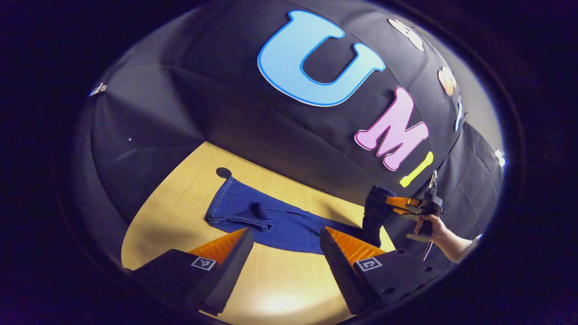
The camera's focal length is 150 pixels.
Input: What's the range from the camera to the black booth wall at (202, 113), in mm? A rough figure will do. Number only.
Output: 377
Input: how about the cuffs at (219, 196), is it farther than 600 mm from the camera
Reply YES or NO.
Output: NO
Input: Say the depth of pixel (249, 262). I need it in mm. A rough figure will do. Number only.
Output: 257
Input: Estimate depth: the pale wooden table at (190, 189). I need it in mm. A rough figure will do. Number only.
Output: 326
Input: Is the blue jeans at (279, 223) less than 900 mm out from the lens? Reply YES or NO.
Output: YES
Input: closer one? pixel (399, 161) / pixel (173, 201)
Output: pixel (173, 201)
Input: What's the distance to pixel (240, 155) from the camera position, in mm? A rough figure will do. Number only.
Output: 539
